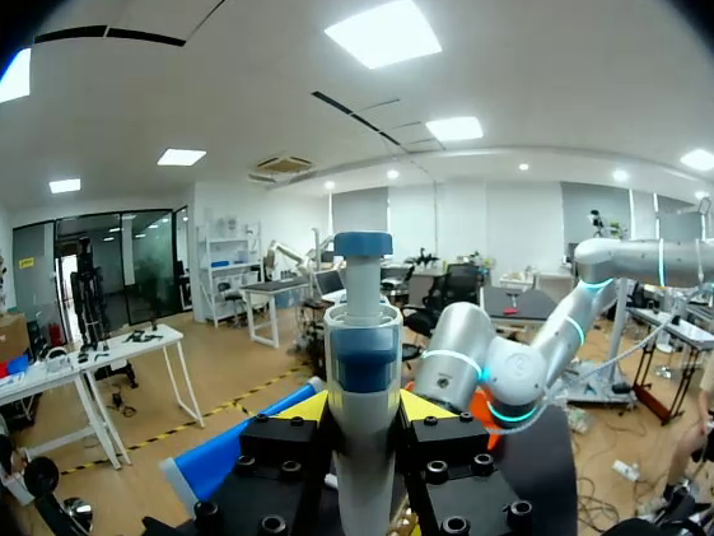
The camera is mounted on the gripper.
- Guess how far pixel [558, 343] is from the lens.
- 0.39 m
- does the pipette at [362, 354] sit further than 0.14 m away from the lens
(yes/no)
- no
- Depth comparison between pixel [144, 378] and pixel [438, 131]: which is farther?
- pixel [438, 131]
